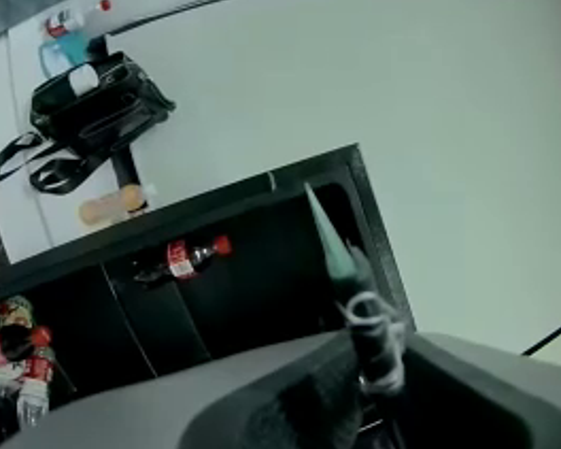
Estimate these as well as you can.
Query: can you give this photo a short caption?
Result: gripper over a dark bin with bottles
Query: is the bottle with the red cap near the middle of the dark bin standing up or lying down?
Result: lying on its side
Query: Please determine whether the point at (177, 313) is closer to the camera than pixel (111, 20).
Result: yep
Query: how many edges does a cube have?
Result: twelve
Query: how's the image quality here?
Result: it's a bit blurry and low-res, with a greenish tint and very dark shadows.
